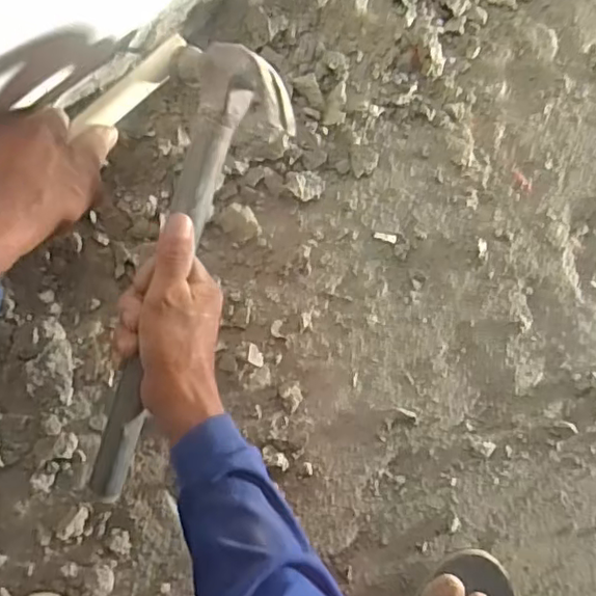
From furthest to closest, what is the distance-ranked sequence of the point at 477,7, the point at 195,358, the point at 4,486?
the point at 477,7
the point at 4,486
the point at 195,358

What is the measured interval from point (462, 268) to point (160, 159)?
29.2 cm

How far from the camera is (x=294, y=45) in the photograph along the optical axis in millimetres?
547

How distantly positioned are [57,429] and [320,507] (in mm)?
243

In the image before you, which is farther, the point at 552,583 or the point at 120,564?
the point at 552,583

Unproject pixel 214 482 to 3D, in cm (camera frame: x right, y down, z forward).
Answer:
(-5.2, 11.5, 38.5)

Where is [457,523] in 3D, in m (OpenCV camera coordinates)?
(0.151, 0.215, 0.587)

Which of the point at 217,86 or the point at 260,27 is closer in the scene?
the point at 217,86

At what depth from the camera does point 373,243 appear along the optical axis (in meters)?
0.57

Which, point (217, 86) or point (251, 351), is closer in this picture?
point (217, 86)

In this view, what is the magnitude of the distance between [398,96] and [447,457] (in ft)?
1.11

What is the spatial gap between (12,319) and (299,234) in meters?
0.26

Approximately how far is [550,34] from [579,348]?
0.992ft

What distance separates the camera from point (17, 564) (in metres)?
0.53

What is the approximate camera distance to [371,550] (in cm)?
57.8

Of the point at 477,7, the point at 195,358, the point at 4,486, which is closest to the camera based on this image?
the point at 195,358

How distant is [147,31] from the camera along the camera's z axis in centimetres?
49.4

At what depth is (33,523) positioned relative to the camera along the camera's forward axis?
530 mm

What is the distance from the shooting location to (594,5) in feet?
1.95

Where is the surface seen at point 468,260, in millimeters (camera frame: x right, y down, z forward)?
(161, -36, 581)

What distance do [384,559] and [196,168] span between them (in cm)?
39.5

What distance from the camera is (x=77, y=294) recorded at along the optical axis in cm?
53.4

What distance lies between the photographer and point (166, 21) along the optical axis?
0.50 meters
